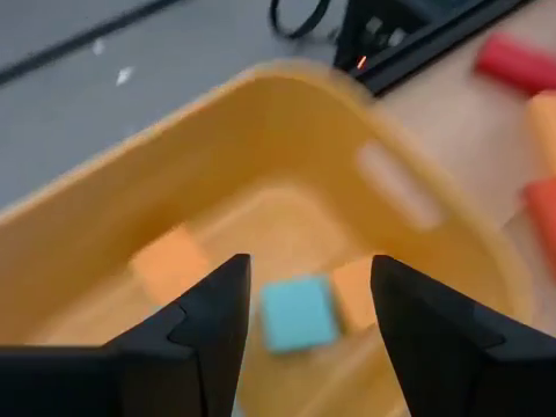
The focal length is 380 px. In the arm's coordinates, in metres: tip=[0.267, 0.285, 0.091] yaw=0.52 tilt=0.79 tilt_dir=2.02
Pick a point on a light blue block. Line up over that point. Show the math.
Light blue block: at (299, 313)
Going straight down, the gripper lands at: (290, 316)
Gap right in the picture ≈ 0.004 m
Gap up in the picture ≈ 0.001 m
Picture right, in the arm's axes = (cos(yaw), sin(yaw)) = (cos(0.52), sin(0.52)) = (0.868, 0.497)
Picture up, in the arm's axes = (-sin(yaw), cos(yaw)) = (-0.497, 0.868)
Move = gap right * picture right + gap up * picture up = 0.004 * (0.868, 0.497) + 0.001 * (-0.497, 0.868) = (0.003, 0.003) m
Target = tip + move = (0.267, 0.285) + (0.003, 0.003) = (0.270, 0.288) m
Distance to move = sqrt(0.003^2 + 0.003^2) = 0.004 m
Lined up before the move (within 0.02 m)? 0.004 < 0.02, so yes
